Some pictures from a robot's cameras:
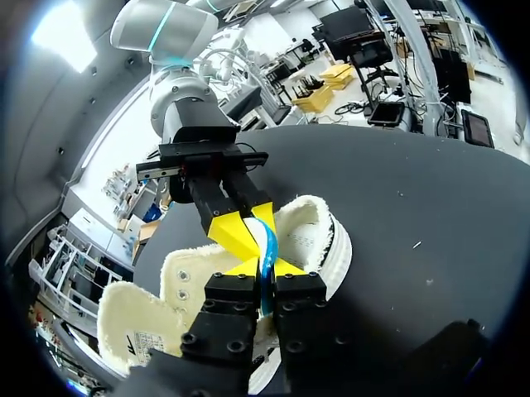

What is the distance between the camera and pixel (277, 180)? 0.272 m.
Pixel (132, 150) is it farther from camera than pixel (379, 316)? Yes.
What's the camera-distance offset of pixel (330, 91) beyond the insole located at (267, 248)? 1.842 m.
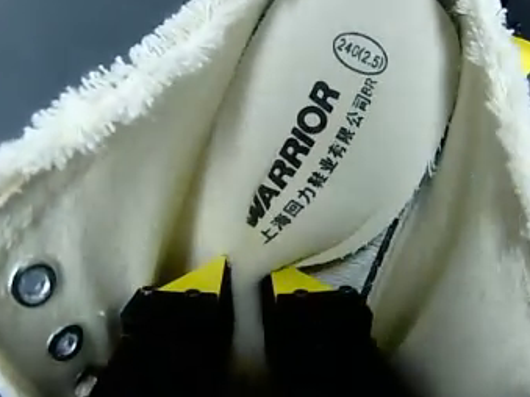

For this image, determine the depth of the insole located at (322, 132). 0.088 m.
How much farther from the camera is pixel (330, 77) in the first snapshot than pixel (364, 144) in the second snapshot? 1.895 m.
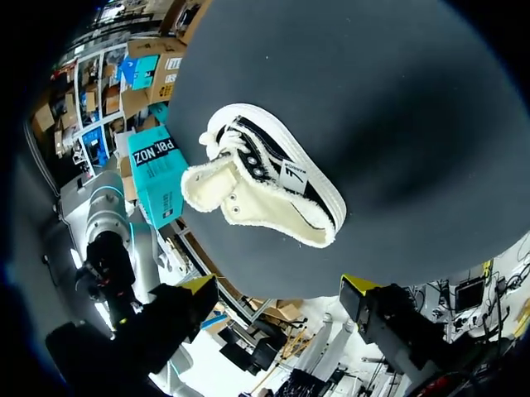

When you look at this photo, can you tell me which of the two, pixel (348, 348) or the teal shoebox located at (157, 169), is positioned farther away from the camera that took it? Pixel (348, 348).
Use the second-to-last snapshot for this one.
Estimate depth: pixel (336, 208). 0.089 m.
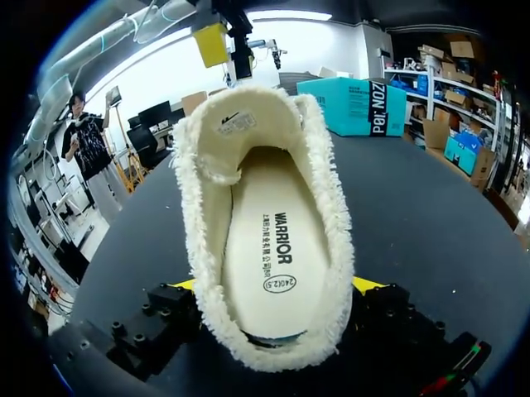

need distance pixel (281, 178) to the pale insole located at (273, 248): 0.068 m.
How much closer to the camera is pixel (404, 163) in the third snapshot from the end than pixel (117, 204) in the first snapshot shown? 3.319 m.
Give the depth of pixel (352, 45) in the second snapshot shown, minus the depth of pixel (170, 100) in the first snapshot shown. -0.081 m.
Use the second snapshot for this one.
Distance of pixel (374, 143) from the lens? 0.086 m.
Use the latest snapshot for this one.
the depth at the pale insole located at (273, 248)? 0.106 m.
